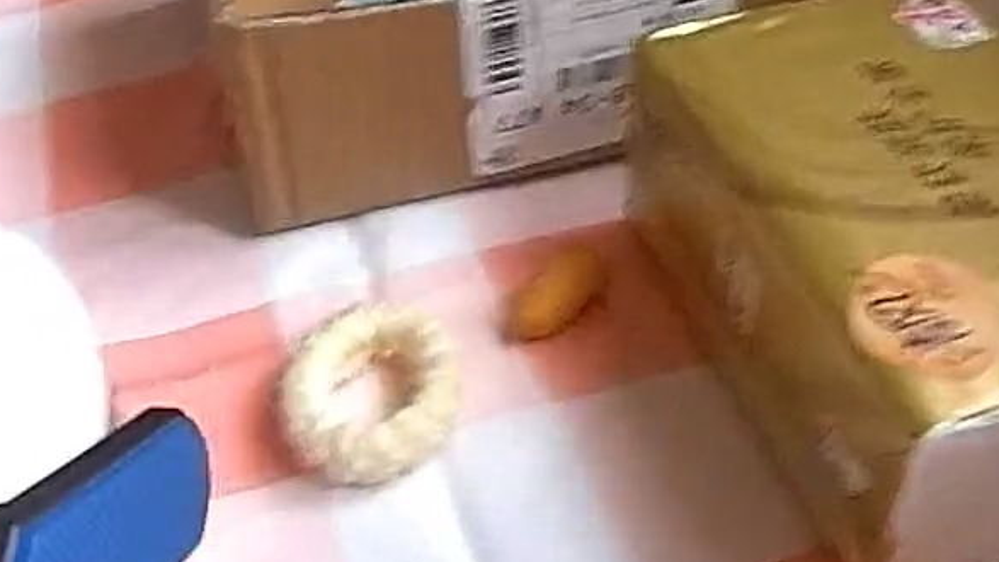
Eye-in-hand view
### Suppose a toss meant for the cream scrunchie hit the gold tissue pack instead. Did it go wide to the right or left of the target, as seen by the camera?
right

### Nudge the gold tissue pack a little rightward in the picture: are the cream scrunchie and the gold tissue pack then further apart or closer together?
further apart

